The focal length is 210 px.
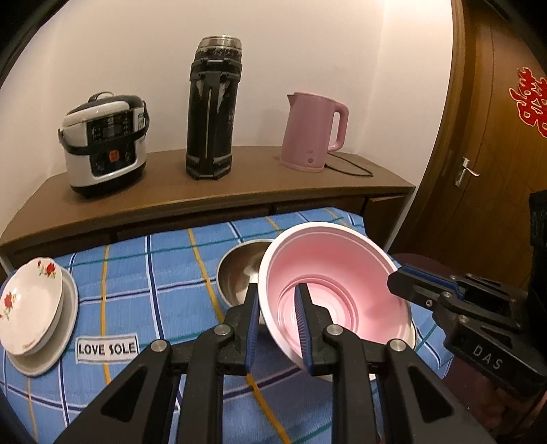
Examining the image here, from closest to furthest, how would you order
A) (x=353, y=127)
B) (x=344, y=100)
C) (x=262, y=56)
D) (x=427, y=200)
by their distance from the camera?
(x=262, y=56) < (x=427, y=200) < (x=344, y=100) < (x=353, y=127)

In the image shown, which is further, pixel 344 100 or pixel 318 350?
pixel 344 100

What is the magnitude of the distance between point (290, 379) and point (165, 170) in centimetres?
50.9

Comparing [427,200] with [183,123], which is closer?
[183,123]

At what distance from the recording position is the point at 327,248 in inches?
6.66

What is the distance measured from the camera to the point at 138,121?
0.319 m

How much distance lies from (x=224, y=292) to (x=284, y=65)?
0.814 metres

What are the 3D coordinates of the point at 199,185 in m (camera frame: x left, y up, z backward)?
(0.158, 0.103, -0.410)

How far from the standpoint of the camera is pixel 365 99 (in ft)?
2.798

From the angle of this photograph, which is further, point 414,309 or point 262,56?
point 262,56

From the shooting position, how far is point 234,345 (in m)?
0.073

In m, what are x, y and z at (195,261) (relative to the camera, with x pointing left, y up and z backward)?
(0.121, -0.040, -0.300)

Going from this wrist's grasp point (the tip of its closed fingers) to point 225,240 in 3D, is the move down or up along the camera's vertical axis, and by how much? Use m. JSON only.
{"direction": "up", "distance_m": 0.025}

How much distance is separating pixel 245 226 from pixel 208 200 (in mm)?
85

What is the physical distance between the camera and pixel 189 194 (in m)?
0.374

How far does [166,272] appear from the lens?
271mm

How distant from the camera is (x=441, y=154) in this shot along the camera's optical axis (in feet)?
1.988

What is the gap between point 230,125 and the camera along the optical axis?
0.415 metres

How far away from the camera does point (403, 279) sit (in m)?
0.125

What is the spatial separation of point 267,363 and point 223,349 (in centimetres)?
15.9

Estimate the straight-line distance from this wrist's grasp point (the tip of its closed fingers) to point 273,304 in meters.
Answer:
0.028

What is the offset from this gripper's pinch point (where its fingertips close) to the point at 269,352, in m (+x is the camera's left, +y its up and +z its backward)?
(0.007, -0.097, -0.080)

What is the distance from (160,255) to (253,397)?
243mm

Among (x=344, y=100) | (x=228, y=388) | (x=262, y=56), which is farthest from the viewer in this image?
(x=344, y=100)

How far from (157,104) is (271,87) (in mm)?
415

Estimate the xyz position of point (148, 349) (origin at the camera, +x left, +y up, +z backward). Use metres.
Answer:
(0.049, -0.044, -0.061)

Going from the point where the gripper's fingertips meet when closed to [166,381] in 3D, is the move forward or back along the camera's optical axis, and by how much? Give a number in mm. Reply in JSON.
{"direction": "back", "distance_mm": 77}
